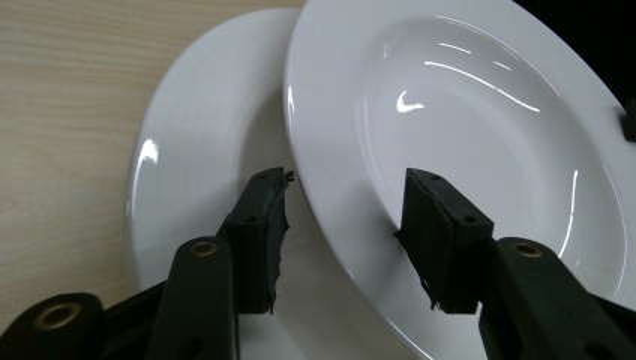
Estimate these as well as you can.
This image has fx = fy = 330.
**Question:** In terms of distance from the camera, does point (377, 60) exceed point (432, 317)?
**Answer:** Yes

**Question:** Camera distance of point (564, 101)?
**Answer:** I'd estimate 17.9 cm.

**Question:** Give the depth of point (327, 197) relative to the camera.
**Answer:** 8.8 cm, roughly.

